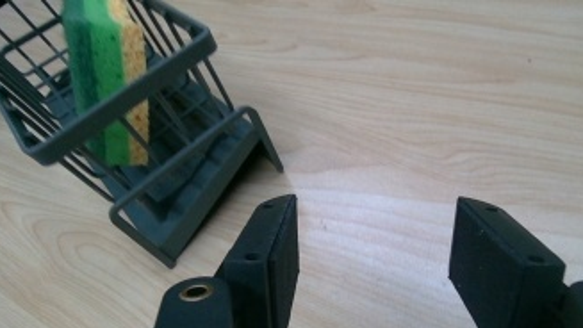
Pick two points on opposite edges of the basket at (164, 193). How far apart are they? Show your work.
True span ≈ 9.0 cm
Edge pixels: (39, 162), (196, 23)
Span in the image = sqrt((196 - 39)^2 + (162 - 23)^2) = 210 px
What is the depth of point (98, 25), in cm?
16.6
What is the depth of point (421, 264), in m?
0.20
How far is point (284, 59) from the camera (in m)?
0.32
